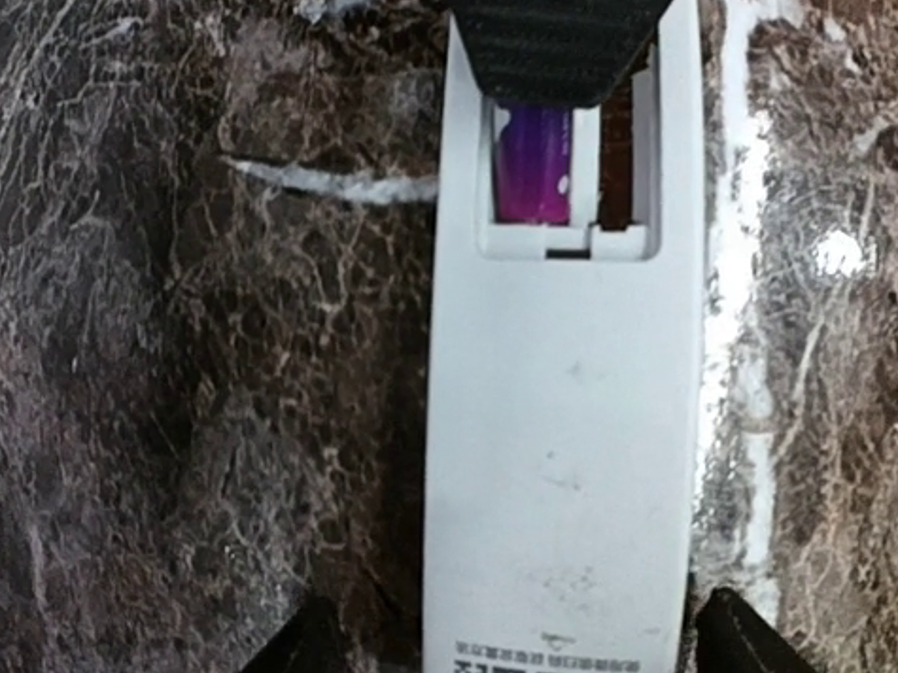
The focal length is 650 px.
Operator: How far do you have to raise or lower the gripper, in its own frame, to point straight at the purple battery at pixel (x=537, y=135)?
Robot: Target offset 2.8 inches up.
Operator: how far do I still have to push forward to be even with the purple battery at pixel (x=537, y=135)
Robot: Approx. 0.8 inches.
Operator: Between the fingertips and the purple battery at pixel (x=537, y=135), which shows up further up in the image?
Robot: In the image, the purple battery at pixel (x=537, y=135) appears further up.
